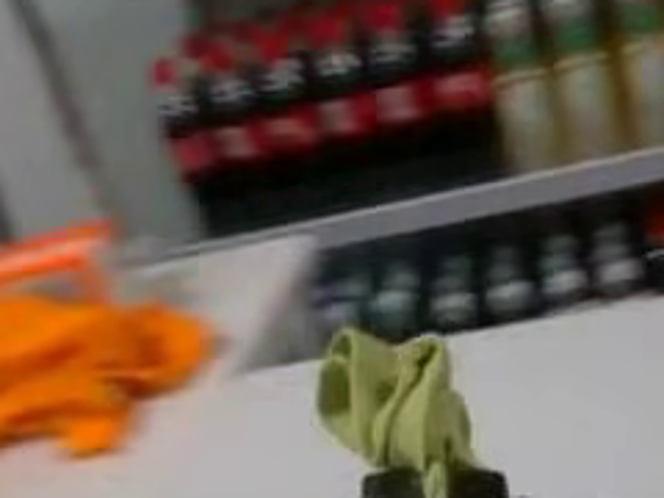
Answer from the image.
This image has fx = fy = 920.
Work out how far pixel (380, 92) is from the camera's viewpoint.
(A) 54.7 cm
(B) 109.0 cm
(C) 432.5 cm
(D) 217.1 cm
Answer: B
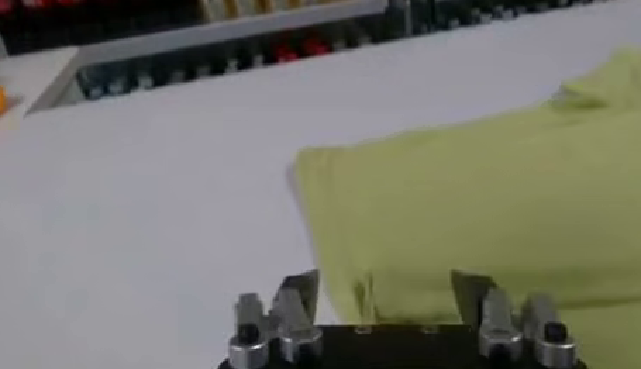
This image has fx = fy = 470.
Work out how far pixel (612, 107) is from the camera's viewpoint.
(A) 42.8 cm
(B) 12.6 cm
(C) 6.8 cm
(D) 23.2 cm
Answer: A
